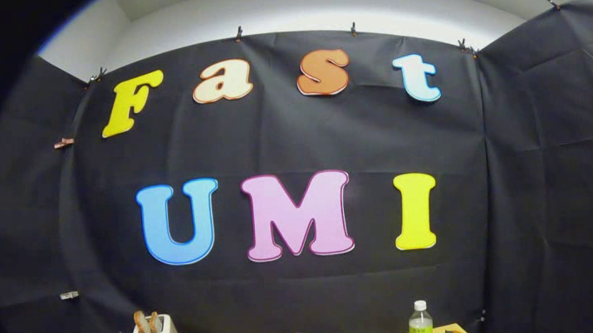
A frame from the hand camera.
**Where along the depth axis is the spot at pixel <389, 100>, counting from the camera (mm)? Roughly is fine.**
955 millimeters

**What is the distance between the spot at pixel <150, 180> and the spot at pixel <492, 276>, measured point to point (mm)? Roughly is fine.**
1374 millimeters

**please estimate depth for the spot at pixel <184, 291>
I need it in mm. Roughly is fine.**
791 millimeters

